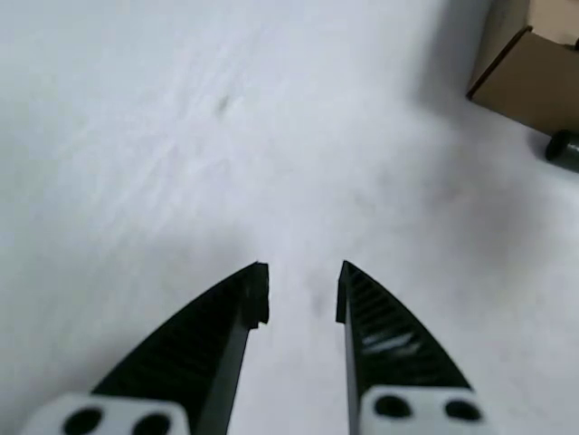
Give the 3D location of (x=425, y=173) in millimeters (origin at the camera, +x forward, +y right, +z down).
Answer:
(210, 70, -22)

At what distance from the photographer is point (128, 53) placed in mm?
208

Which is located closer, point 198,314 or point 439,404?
point 439,404

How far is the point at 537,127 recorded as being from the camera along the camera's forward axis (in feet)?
0.78

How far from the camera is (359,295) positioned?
11.9cm

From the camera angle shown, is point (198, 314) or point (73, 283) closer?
point (198, 314)

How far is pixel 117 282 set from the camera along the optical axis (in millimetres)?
160

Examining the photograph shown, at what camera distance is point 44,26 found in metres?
0.21

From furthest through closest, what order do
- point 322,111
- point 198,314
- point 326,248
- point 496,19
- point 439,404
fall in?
1. point 496,19
2. point 322,111
3. point 326,248
4. point 198,314
5. point 439,404

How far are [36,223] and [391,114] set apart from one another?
0.18 meters

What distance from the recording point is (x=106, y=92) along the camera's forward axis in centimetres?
19.6

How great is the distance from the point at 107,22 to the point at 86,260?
131 mm

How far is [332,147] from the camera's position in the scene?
20.6cm

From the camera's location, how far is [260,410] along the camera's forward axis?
15.0cm

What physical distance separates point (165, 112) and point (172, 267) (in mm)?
78

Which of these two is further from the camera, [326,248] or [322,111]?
[322,111]

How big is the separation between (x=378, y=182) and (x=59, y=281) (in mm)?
146

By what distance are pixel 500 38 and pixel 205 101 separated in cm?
16.3

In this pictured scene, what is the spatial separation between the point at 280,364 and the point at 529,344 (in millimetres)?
110

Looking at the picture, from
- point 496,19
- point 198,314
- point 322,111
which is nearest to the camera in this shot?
point 198,314

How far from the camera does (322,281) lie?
17.5 cm

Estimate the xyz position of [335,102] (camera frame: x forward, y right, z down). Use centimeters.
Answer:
(21.9, 2.4, -6.1)

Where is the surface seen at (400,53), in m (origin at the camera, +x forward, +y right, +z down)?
(0.246, 0.066, -0.098)
